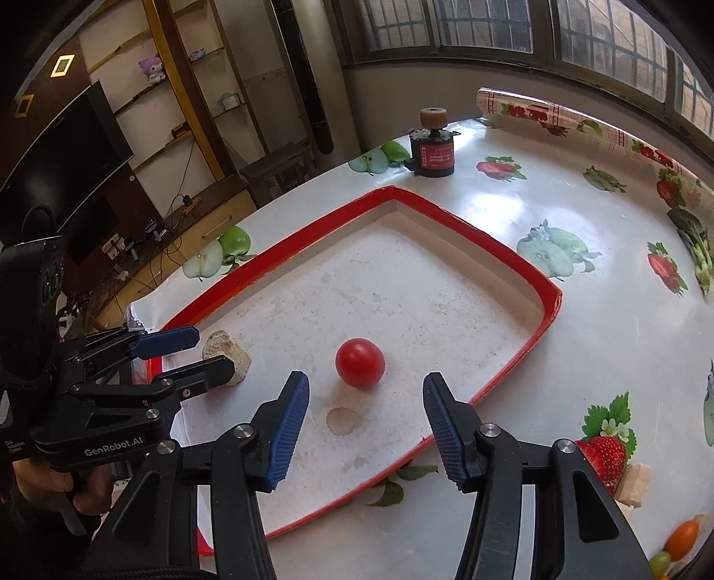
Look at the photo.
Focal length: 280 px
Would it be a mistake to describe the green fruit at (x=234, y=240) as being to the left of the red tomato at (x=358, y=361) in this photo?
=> no
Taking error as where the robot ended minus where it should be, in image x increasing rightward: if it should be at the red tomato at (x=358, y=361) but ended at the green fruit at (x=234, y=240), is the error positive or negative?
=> negative
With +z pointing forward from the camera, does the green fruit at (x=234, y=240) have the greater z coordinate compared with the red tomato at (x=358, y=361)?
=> yes
